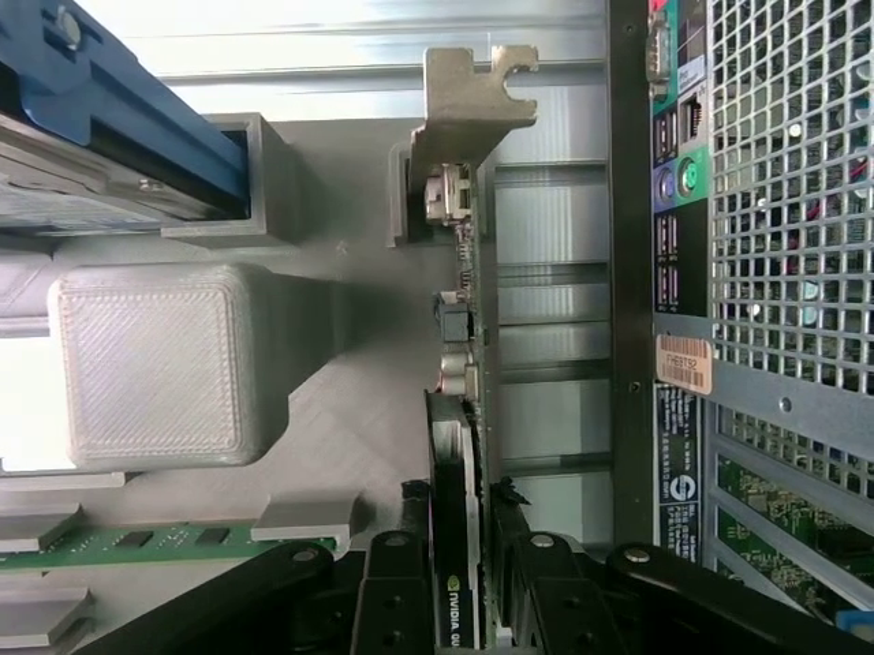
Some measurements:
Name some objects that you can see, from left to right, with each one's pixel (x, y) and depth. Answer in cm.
1. green circuit board: [81, 546], 19.7 cm
2. white plastic box: [167, 366], 7.1 cm
3. green circuit board: [813, 527], 21.0 cm

